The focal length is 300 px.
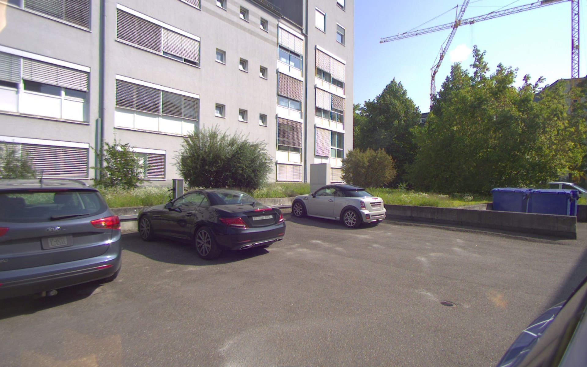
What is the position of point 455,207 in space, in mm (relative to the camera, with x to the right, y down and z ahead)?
(5454, 871, 9992)

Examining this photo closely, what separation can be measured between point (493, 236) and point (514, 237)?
1.57 feet

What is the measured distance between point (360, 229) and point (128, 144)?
11.0 metres

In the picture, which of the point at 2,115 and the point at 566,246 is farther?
the point at 2,115

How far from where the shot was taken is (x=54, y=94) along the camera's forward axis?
11929mm

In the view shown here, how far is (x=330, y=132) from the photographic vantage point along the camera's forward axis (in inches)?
1012

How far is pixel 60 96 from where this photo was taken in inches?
475

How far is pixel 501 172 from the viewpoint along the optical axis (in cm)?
1760

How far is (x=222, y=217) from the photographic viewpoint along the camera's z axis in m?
5.62

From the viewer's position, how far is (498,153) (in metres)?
15.9

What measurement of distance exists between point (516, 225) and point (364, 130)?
89.9ft

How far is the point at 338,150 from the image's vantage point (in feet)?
96.7

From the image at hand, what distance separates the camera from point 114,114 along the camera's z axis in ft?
44.1

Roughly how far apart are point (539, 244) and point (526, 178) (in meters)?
13.0

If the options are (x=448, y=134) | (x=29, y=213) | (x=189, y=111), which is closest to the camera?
(x=29, y=213)

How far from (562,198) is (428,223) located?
19.1 feet

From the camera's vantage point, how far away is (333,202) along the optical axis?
34.8ft

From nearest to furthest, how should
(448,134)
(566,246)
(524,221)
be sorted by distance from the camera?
(566,246)
(524,221)
(448,134)

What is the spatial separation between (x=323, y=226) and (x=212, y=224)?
5015 mm

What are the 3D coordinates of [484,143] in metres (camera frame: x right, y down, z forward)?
(10.87, -1.97, 16.92)

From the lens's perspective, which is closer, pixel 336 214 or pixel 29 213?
pixel 29 213

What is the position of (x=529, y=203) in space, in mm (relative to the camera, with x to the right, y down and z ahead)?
(9914, 926, 12516)
